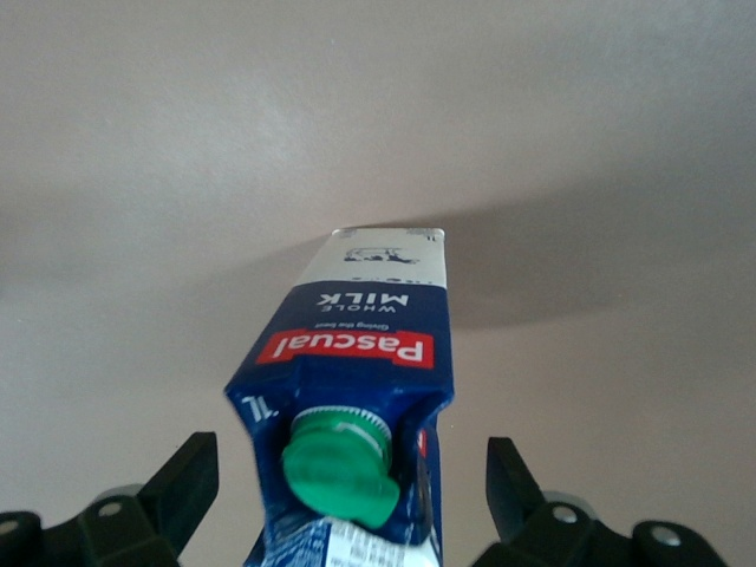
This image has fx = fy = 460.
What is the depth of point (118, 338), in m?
0.358
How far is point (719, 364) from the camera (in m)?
0.317
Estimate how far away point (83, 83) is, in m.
0.288
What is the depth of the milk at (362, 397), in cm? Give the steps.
Physical span ~ 6.6 cm
Opposite edges: (227, 397), (453, 397)
Span in pixels = 453 - 227 = 226 px
Depth = focal length * physical span / span in pixels = 460 * 6.6 / 226 = 13.4 cm
